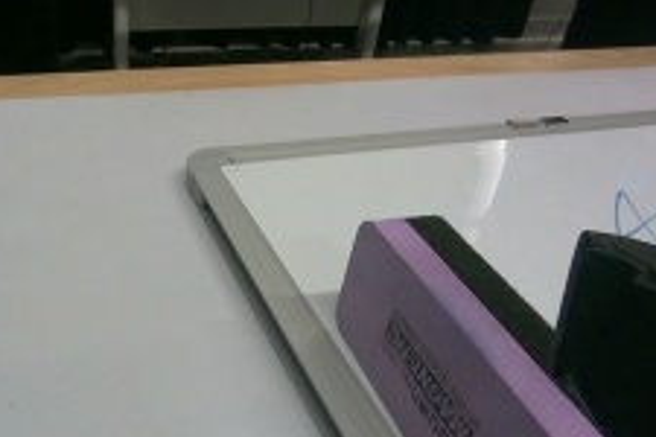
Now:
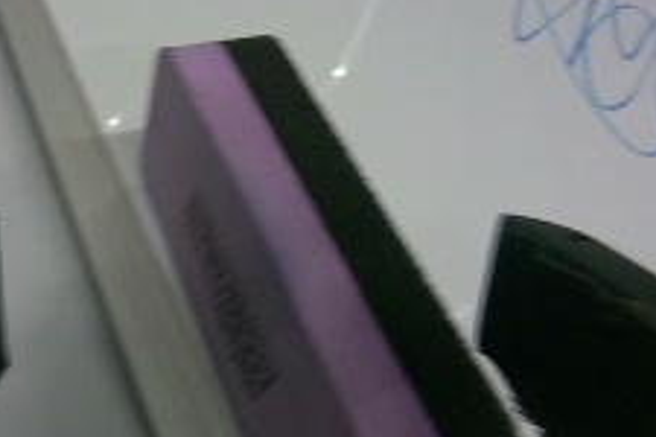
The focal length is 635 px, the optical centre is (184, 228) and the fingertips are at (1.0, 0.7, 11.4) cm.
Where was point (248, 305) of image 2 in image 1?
[445, 383]
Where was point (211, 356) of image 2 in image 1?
out of view
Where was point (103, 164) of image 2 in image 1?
[307, 313]
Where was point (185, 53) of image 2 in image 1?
[380, 225]
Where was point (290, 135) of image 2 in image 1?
[463, 271]
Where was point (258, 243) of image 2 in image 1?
[455, 330]
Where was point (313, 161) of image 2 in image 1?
[482, 286]
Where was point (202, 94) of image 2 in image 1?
[399, 246]
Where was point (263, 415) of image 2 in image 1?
out of view
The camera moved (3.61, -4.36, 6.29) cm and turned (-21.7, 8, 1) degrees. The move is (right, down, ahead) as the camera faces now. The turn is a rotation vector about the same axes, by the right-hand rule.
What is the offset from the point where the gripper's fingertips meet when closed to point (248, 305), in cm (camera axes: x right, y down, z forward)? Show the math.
Same point in image 1: (445, 383)
Lens distortion: small
Corrected for the turn = (445, 383) rotated by (21.7, -8, -1) degrees = (342, 134)
Parallax in y = 134 - 305 = -171 px
Pixels from centre = 134 - 228 = -94 px
Depth = (focal length · move down - pixels from centre · move ahead) / parallax = (635 · (-4.36) - (-94) · 6.29) / (-171) = (-2768.6 - (-591.26)) / (-171) = -2177.34 / (-171) = 12.7 cm
Right of the camera = (x - centre x) · depth / focal length = (248 - 184) · 12.7 / 635 = 1.3 cm
Down from the camera = (y - centre y) · depth / focal length = (305 - 228) · 12.7 / 635 = 1.5 cm
Offset = (right, down, depth) - fingertips = (1.3, 1.5, 12.7) - (1.0, 0.7, 11.4) = (0.3, 0.8, 1.3) cm
Between the fingers? maybe
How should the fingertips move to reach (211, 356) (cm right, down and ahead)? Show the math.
Same point in image 1: out of view, so can't triangulate
Depth by eye ≈ 15.4 cm
Right of the camera = (x - centre x) · depth / focal length = (211 - 184) · 15.4 / 635 = 0.7 cm
Down from the camera = (y - centre y) · depth / focal length = (356 - 228) · 15.4 / 635 = 3.1 cm
Offset = (right, down, depth) - fingertips = (0.7, 3.1, 15.4) - (1.0, 0.7, 11.4) = (-0.3, 2.4, 4.0) cm
Between the fingers? no
